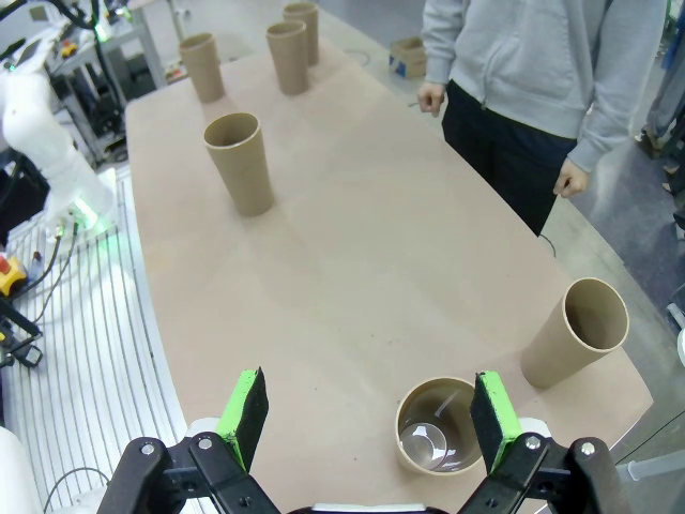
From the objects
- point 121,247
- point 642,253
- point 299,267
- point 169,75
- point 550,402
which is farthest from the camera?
point 169,75

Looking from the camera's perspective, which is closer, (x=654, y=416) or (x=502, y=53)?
(x=502, y=53)

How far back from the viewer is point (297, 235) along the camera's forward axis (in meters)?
0.614

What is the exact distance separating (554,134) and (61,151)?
1078 millimetres

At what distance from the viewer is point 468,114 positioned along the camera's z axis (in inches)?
33.25

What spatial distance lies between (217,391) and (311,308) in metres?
0.173

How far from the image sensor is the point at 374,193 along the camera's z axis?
653 millimetres

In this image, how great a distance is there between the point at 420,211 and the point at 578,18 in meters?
0.460

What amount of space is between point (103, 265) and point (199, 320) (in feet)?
1.408

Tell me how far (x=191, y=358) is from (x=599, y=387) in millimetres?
578

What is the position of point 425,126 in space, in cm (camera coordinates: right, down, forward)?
(16.9, -28.4, 74.3)

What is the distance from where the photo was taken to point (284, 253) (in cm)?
59.6

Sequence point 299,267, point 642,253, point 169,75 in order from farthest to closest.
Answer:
1. point 169,75
2. point 642,253
3. point 299,267

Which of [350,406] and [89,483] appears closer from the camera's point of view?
[350,406]

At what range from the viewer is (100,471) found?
1.740 ft

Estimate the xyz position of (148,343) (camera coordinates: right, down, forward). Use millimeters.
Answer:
(-373, 146, 677)

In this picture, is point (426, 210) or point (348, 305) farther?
point (426, 210)

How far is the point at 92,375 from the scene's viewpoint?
641 mm

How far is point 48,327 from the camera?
70.6cm

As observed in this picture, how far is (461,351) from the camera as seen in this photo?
0.493 meters

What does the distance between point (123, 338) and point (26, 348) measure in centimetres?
26.4

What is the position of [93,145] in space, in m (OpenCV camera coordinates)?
(-1.584, -0.778, 2.045)

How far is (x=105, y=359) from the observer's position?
0.659 metres
